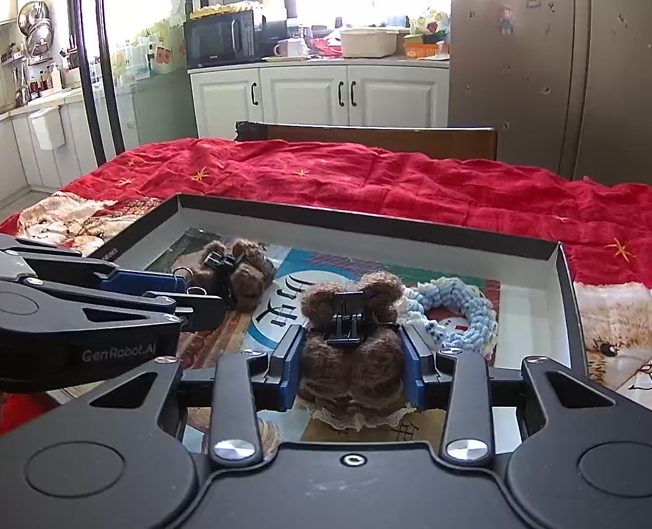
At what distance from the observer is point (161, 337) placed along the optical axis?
140mm

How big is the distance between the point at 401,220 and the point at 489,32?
1073 millimetres

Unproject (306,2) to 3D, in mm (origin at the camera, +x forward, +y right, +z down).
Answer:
(1894, -134, -1476)

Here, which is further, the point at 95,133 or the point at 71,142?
the point at 71,142

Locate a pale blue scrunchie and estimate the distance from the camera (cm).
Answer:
[456,313], 23.4 cm

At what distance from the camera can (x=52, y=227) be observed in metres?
0.400

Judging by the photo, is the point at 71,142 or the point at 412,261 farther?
the point at 71,142

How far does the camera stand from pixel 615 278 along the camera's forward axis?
0.821 ft

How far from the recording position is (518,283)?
250 mm

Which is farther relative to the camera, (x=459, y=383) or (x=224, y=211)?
(x=224, y=211)

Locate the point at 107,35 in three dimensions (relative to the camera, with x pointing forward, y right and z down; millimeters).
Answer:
(1412, -1044, -1035)

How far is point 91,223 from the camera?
1.306 feet

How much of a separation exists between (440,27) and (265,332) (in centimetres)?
173.2

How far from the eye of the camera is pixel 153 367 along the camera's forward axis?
84 mm

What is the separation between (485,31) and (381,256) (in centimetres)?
108.9

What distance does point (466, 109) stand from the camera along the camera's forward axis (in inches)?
45.53

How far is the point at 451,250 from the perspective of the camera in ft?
0.878

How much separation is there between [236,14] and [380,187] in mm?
1720
